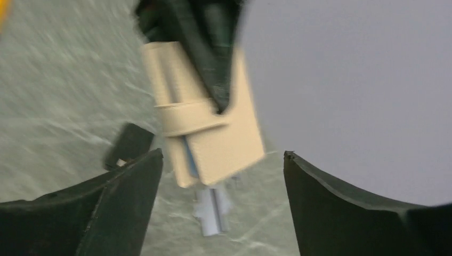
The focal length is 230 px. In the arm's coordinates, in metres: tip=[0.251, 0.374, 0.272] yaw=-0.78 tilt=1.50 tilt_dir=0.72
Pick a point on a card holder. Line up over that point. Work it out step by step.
Card holder: pixel (218, 133)
Going straight down, the gripper lands at: (202, 165)
Offset right in the picture ≈ 0.004 m
Offset up in the picture ≈ 0.023 m
Picture right, in the arm's axes = (cos(yaw), sin(yaw)) = (cos(-0.78), sin(-0.78)) = (0.711, -0.703)
Picture up, in the arm's axes = (-sin(yaw), cos(yaw)) = (0.703, 0.711)
Move = offset right · picture right + offset up · picture up = 0.004 · (0.711, -0.703) + 0.023 · (0.703, 0.711) = (0.019, 0.014) m
New position = tip + move = (0.251, 0.374) + (0.019, 0.014) = (0.270, 0.388) m
Length of the move = √(0.019² + 0.014²) = 0.024 m
Lined up before moving (within 0.02 m)? 0.024 ≥ 0.02, so no
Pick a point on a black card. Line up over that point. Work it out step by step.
Black card: pixel (127, 146)
Going straight down, the gripper lands at: (202, 165)
Offset right in the picture ≈ 0.022 m (measured in the arm's xy plane; from this camera angle, the point appears left of the landing spot)
Offset up in the picture ≈ 0.122 m
Picture right, in the arm's axes = (cos(yaw), sin(yaw)) = (cos(-0.78), sin(-0.78)) = (0.711, -0.703)
Picture up, in the arm's axes = (-sin(yaw), cos(yaw)) = (0.703, 0.711)
Move = offset right · picture right + offset up · picture up = 0.022 · (0.711, -0.703) + 0.122 · (0.703, 0.711) = (0.101, 0.071) m
New position = tip + move = (0.251, 0.374) + (0.101, 0.071) = (0.352, 0.445) m
Length of the move = √(0.101² + 0.071²) = 0.123 m
Lined up before moving (within 0.02 m)? 0.123 ≥ 0.02, so no
